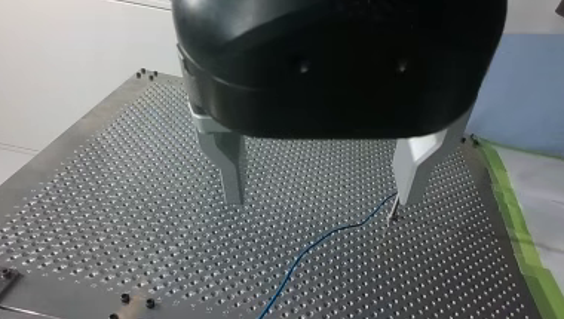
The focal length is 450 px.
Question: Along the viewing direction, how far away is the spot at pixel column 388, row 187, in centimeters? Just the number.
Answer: 82

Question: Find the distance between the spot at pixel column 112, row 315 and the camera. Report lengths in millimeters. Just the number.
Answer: 499

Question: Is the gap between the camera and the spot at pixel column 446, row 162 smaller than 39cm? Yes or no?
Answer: no

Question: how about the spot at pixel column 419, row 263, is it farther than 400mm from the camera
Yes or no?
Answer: yes

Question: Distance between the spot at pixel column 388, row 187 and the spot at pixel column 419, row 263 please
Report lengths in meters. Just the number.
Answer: 0.20

